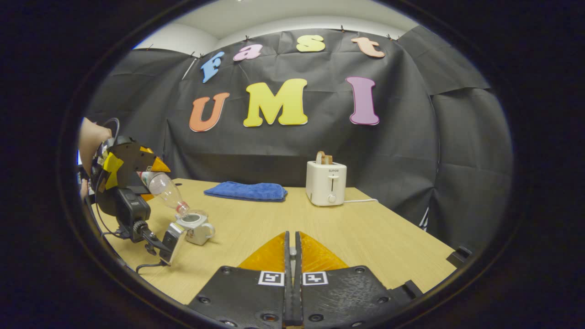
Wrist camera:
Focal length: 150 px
Could you work out the distance between the spot at pixel x=382, y=254 and the spot at pixel x=220, y=107? Answer in inches. Answer in a sentence.
=> The estimated distance from the spot at pixel x=220, y=107 to the spot at pixel x=382, y=254 is 42.9 inches.
what depth is the spot at pixel x=332, y=236 at
Answer in inches. Tell me briefly.
=> The spot at pixel x=332, y=236 sits 12.2 inches from the camera.
Estimate depth: the spot at pixel x=257, y=177. Answer in inches. Tell me briefly.
=> The spot at pixel x=257, y=177 sits 30.3 inches from the camera.
